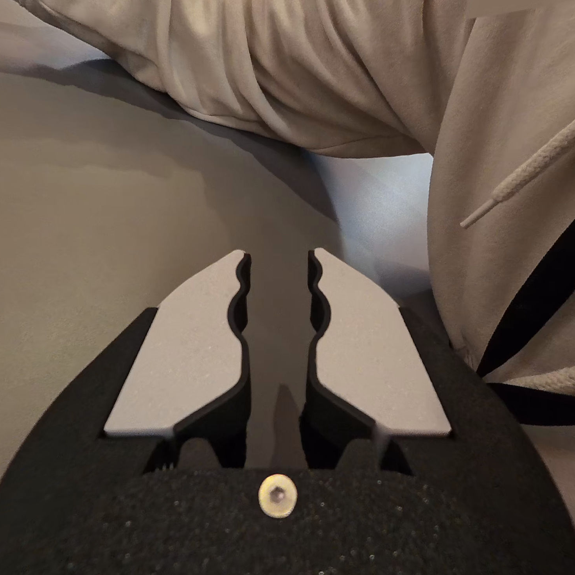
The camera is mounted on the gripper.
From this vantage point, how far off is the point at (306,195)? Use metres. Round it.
Approximately 0.32 metres.

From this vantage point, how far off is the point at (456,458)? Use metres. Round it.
Approximately 0.06 metres.

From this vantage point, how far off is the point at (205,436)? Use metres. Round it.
Approximately 0.07 metres.

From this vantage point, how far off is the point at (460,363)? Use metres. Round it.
Approximately 0.08 metres.

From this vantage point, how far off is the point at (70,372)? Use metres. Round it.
Approximately 0.16 metres.

